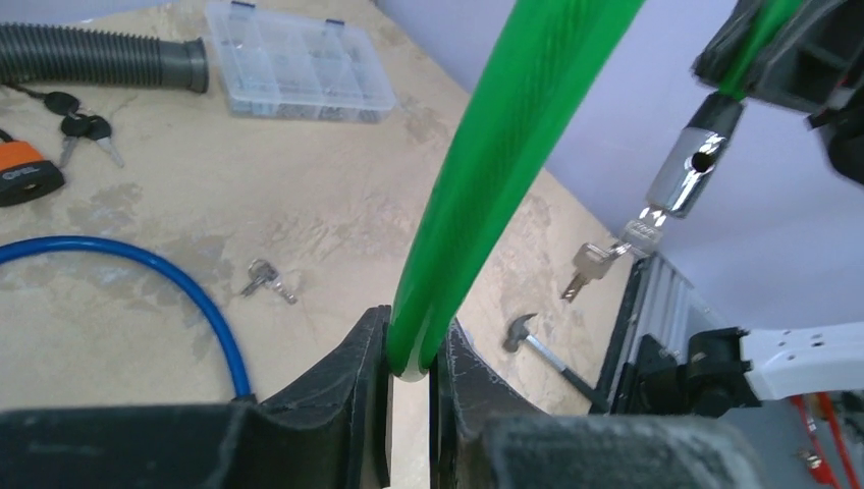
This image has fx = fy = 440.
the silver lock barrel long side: 2.3 inches
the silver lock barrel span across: 0.8 inches
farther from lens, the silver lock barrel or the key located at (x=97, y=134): the key
